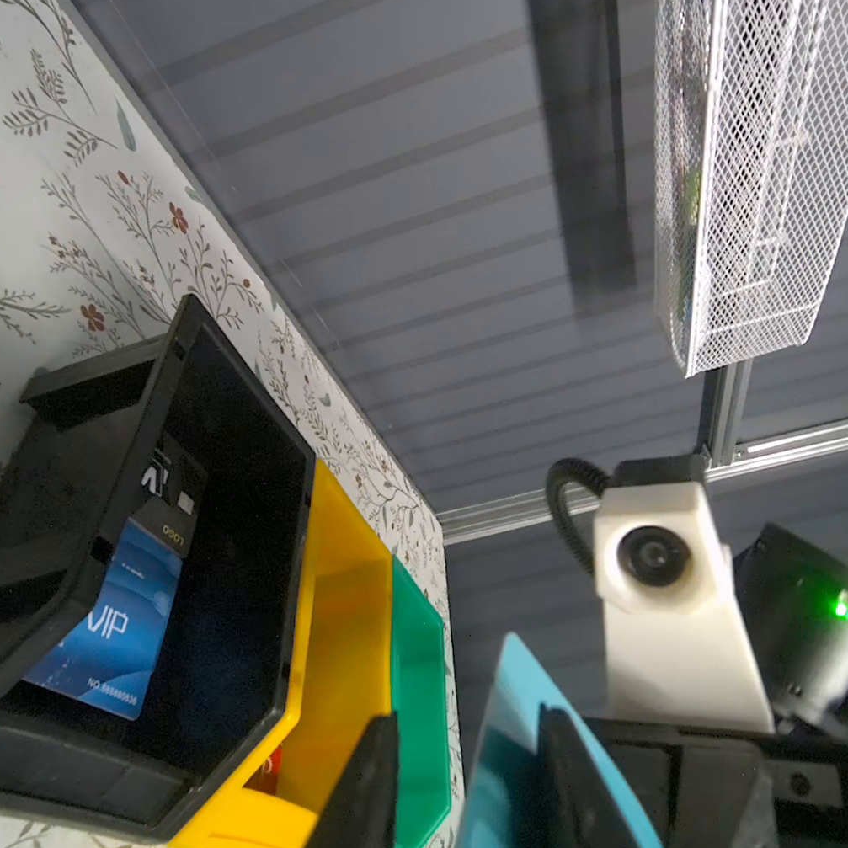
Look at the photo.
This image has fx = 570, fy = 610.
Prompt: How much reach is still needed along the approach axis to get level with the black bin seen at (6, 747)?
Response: About 50 mm.

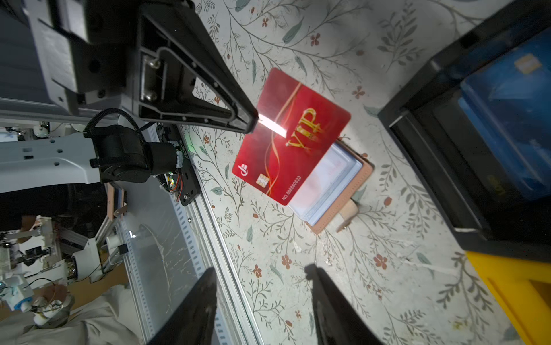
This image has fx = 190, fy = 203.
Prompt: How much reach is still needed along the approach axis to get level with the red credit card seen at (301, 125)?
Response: About 60 mm.

